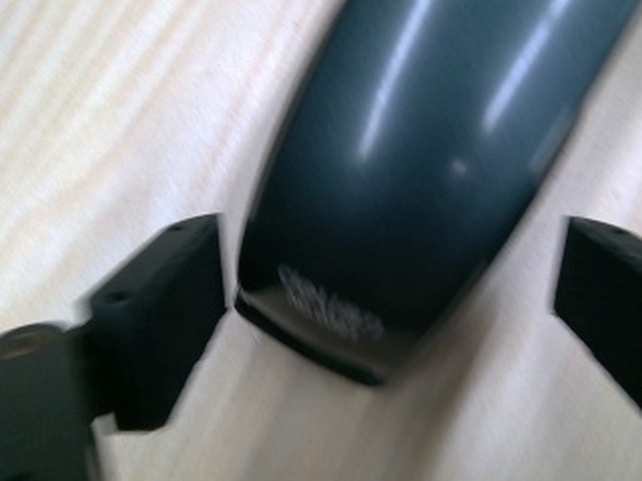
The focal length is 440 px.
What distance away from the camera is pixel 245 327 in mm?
128

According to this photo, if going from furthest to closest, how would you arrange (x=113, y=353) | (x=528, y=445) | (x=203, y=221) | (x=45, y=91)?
(x=45, y=91) → (x=528, y=445) → (x=203, y=221) → (x=113, y=353)

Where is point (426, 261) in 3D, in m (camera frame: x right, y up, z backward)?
(0.019, -0.004, -0.078)

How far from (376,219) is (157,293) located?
3.8 centimetres

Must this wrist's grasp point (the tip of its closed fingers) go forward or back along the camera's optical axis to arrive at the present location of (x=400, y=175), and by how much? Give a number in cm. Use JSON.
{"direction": "back", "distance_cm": 3.5}

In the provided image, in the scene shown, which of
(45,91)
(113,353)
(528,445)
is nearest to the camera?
(113,353)

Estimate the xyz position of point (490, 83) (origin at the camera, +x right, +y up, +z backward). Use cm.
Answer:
(2.9, 2.7, -7.1)

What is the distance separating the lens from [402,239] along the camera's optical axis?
7.8 cm

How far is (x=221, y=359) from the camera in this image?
12.8 cm

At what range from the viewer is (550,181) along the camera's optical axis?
12.7 cm

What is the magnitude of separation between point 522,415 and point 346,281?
7.8cm

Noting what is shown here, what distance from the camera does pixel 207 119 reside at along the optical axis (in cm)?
13.5

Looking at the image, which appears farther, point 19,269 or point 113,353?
point 19,269

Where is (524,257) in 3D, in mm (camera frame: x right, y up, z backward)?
(61, -5, -125)

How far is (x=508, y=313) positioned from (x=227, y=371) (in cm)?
8.3

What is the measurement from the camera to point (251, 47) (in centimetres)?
13.7

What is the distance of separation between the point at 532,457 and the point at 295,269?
0.303ft

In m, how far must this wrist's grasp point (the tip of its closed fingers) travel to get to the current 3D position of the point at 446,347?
0.036

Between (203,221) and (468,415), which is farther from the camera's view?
(468,415)

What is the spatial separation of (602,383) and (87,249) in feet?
0.512

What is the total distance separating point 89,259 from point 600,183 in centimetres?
15.5

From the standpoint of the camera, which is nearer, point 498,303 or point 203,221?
point 203,221

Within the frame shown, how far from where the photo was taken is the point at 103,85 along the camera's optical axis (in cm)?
13.9

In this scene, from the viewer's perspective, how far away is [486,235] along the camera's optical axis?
7.6 centimetres

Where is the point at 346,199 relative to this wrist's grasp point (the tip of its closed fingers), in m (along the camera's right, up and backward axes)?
(-0.016, 0.009, 0.032)

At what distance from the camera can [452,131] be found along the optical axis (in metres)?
0.073

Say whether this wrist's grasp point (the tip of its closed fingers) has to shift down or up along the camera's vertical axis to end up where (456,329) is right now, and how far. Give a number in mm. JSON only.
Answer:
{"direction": "down", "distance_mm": 24}
